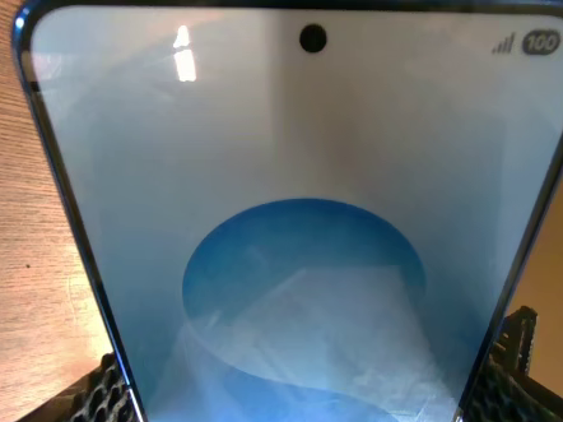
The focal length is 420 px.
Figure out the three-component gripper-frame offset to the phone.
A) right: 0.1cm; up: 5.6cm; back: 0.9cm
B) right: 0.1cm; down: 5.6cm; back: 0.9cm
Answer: A
